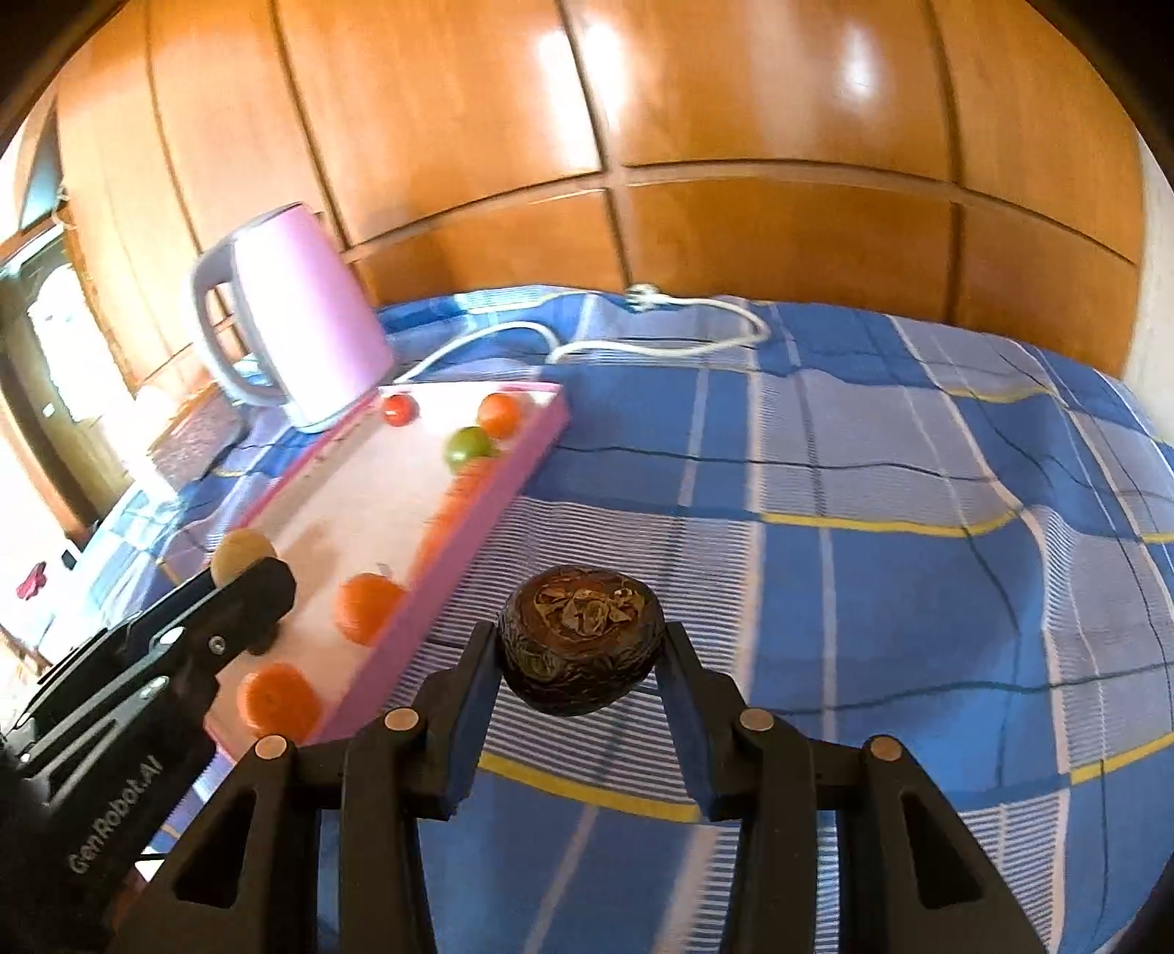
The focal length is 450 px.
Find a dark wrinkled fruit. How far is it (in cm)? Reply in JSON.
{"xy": [582, 646], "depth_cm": 10.2}
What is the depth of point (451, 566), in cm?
21.9
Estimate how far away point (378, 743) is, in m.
0.068
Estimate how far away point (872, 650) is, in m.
0.157
